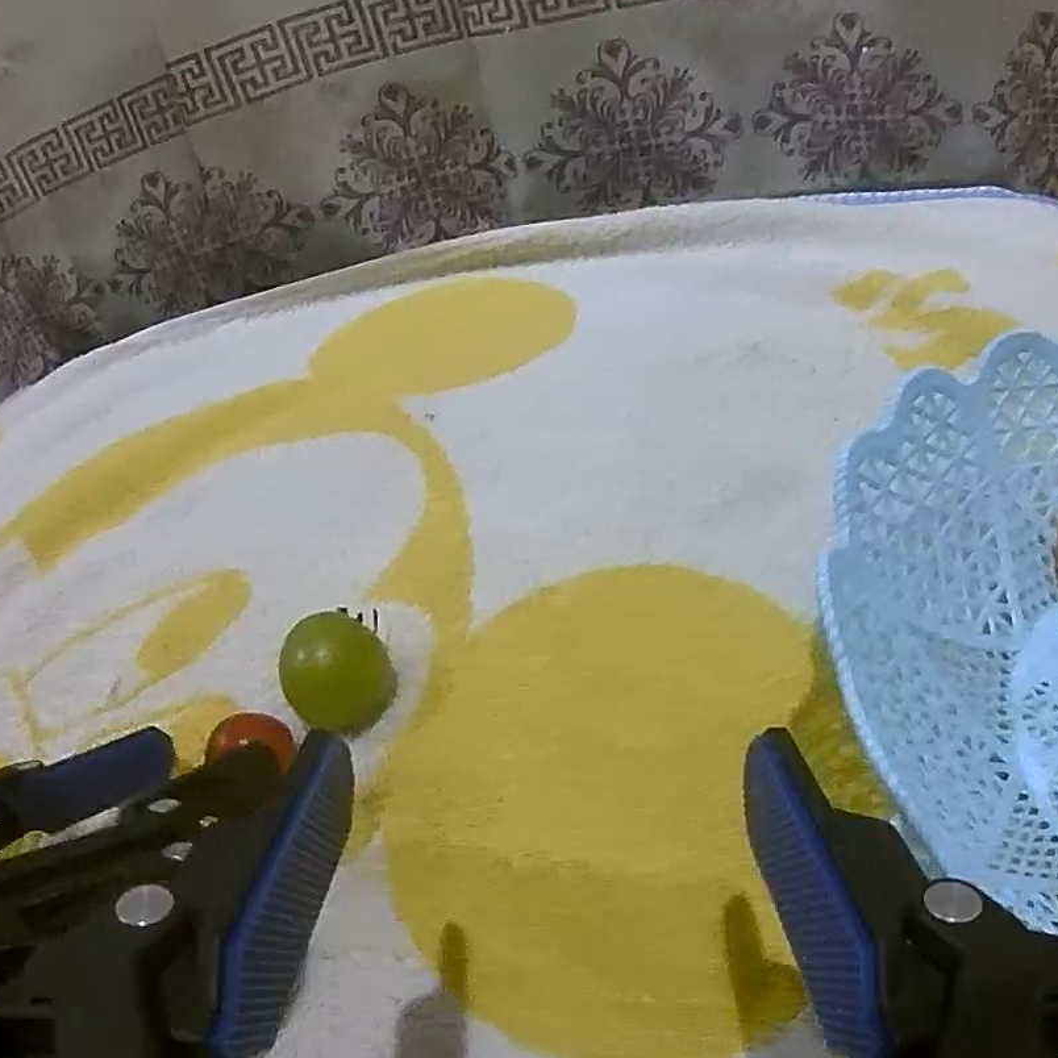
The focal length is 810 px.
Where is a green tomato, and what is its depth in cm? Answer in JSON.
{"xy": [334, 663], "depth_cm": 22.9}
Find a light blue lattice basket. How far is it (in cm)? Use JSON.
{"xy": [1007, 711], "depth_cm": 17.8}
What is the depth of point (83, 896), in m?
0.124
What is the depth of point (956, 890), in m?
0.075
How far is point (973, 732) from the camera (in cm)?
16.9
